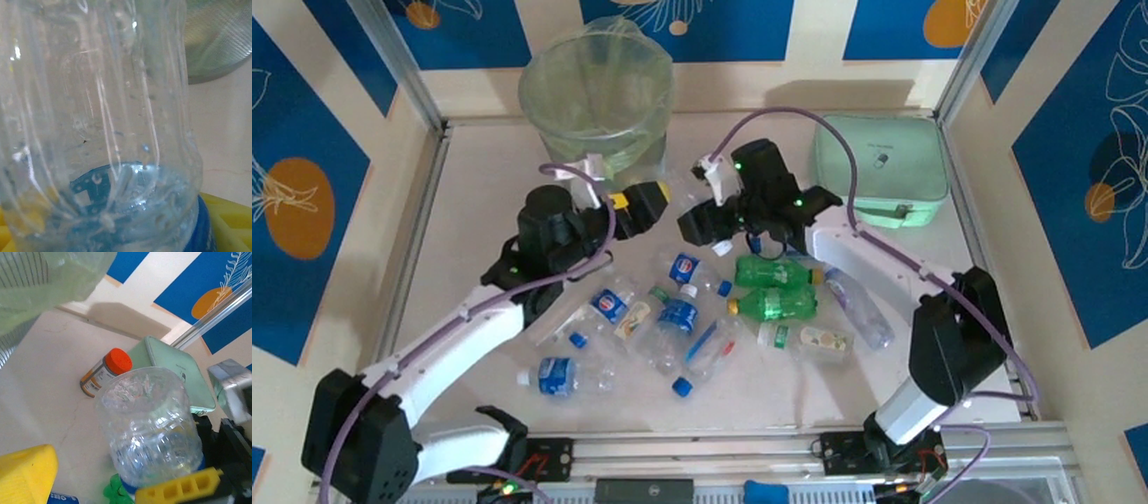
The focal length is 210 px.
[request] Is the orange-capped jar at pixel (106,370) positioned less than 0.7 meters from the arm's fingertips? (Y/N)
[reply] Y
